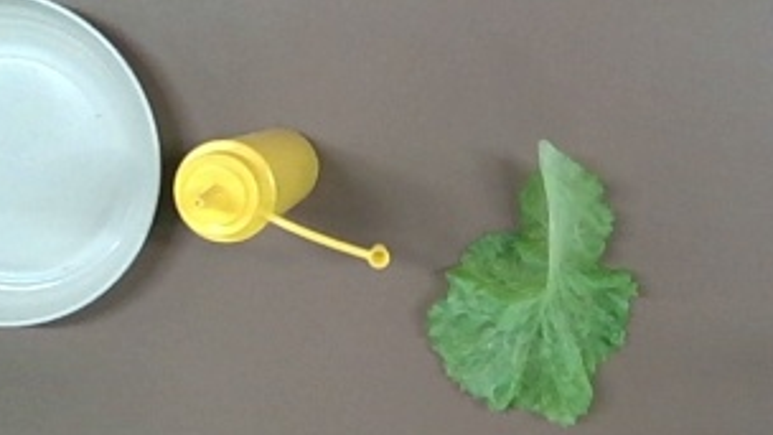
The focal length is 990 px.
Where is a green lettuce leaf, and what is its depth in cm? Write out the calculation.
Position in the image: (530, 316)
Endpoints: (476, 399), (611, 211)
Size in the image = √((611 − 476)² + (399 − 211)²) = 231 px
Actual size ≈ 14.0 cm
Distance = focal length × actual size ÷ size in the image = 990 × 14.0 ÷ 231 = 60.0 cm
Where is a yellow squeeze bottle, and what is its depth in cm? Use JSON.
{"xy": [235, 186], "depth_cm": 44.2}
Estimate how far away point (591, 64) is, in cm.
57.9
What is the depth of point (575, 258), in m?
0.573
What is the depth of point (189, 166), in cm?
44.5
